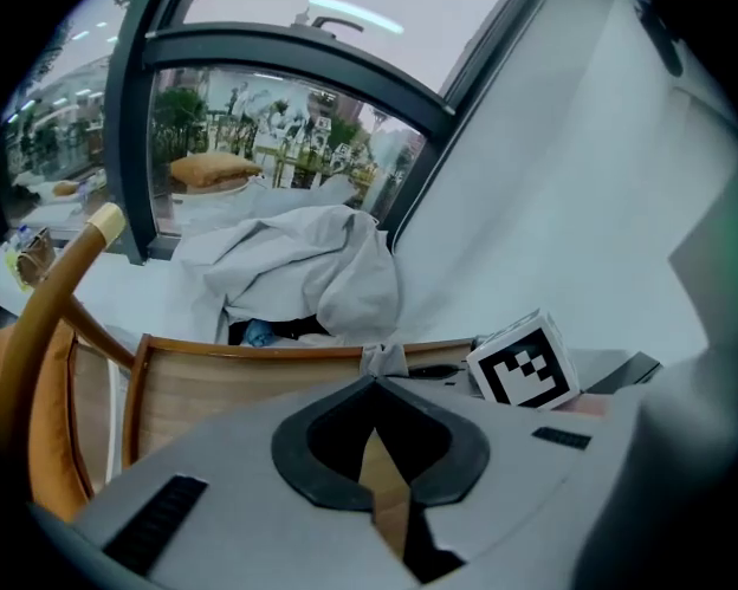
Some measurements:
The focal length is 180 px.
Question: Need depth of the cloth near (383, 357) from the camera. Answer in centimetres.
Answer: Its depth is about 21.6 centimetres.

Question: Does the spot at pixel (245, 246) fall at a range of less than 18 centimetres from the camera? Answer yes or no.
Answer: No.

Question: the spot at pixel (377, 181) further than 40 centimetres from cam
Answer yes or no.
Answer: Yes.

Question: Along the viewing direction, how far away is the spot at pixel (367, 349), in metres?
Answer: 0.227 metres.

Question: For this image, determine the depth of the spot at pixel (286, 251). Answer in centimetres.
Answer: About 39.9 centimetres from the camera.

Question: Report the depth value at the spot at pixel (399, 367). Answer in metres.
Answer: The spot at pixel (399, 367) sits about 0.209 metres away.

